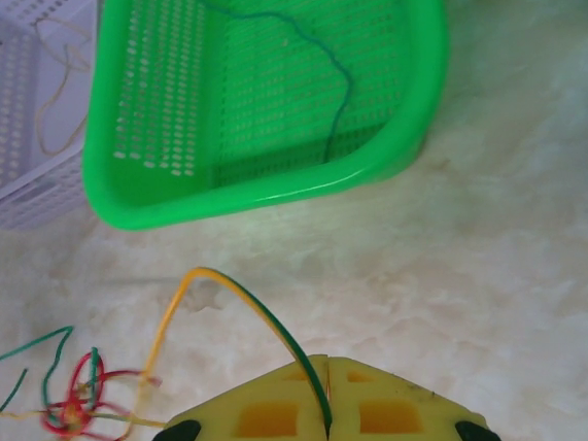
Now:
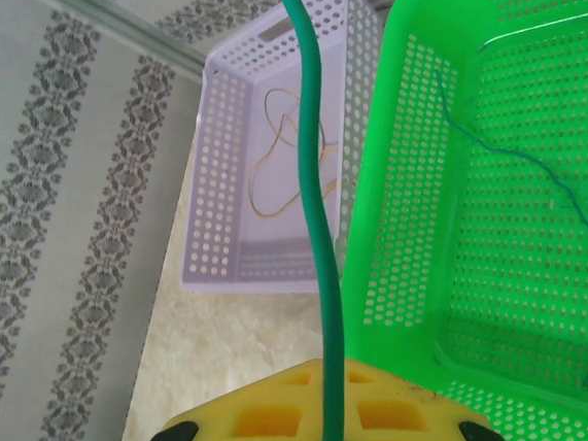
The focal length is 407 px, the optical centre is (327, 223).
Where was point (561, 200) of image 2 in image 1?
[293, 37]
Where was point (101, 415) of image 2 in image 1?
out of view
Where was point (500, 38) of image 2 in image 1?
out of view
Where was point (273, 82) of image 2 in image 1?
[61, 31]
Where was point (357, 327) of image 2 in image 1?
[102, 156]
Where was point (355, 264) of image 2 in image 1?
[96, 99]
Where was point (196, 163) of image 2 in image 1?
out of view
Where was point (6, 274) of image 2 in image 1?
out of view
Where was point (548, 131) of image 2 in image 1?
out of view
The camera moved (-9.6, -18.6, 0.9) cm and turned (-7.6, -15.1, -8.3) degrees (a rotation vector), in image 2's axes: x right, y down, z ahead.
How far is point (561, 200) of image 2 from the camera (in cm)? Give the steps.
Same point in image 1: (293, 37)
Lens distortion: small
Corrected for the turn = (293, 37) rotated by (7.6, 15.1, 8.3) degrees = (437, -33)
Parallax in y = -33 - 200 = -233 px
Pixels from centre = -33 - 223 = -256 px
Depth = (focal length * move down - pixels from centre * move ahead) / parallax = (407 * (-18.6) - (-256) * 0.9) / (-233) = (-7570.2 - (-230.4)) / (-233) = -7339.8 / (-233) = 31.5 cm
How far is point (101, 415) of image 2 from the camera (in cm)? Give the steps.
Same point in image 1: out of view, so can't triangulate
Depth ~ 71.1 cm
